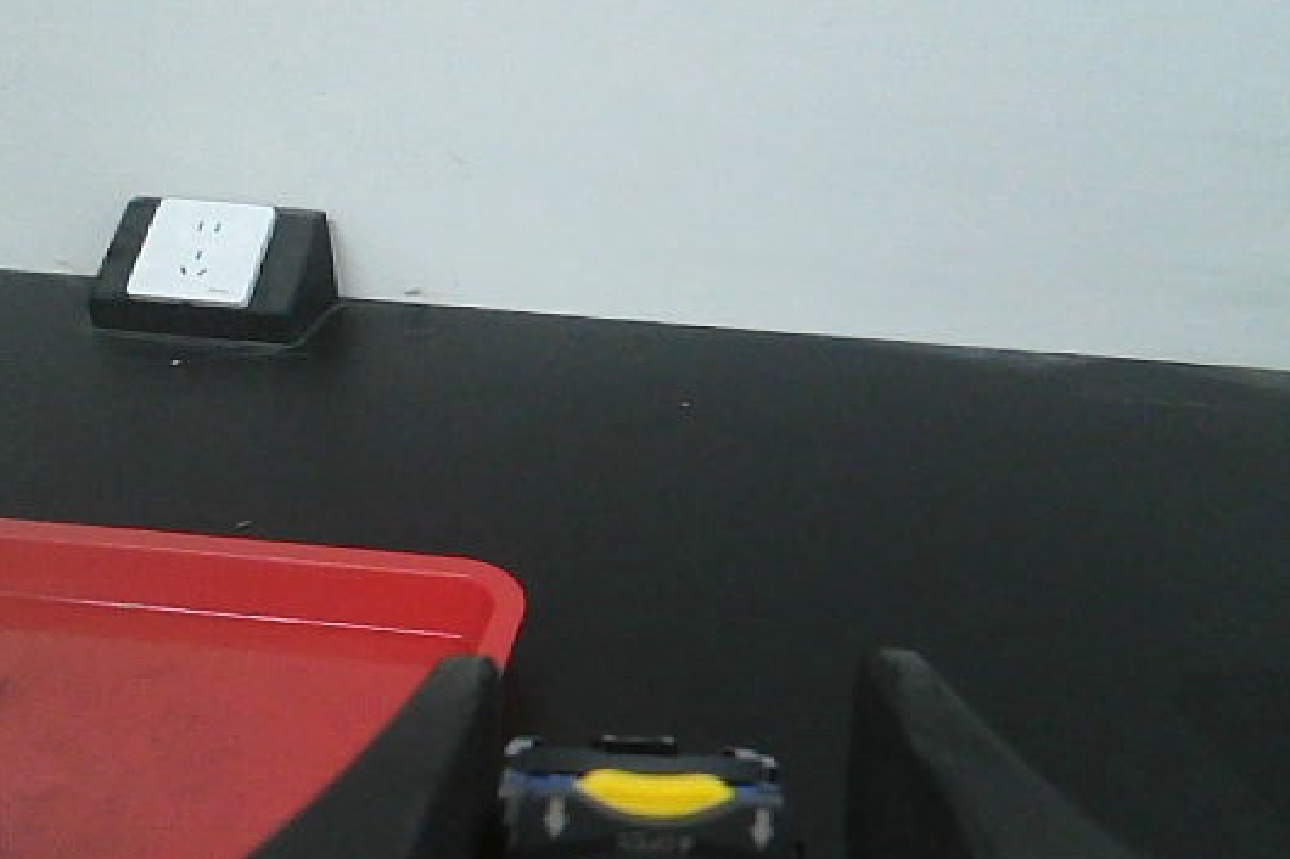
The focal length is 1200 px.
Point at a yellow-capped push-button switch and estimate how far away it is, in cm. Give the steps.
Position in the image: (653, 796)
Edge pixels: (579, 790), (728, 798)
Size in pixels = sqrt((728 - 579)**2 + (798 - 790)**2) = 149 px
Real size ~ 1.3 cm
Distance from the camera = focal length * real size / size in pixels = 1200 * 1.3 / 149 = 10.5 cm
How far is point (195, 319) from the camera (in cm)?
84.6
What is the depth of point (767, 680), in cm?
56.1
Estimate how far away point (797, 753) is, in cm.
51.9
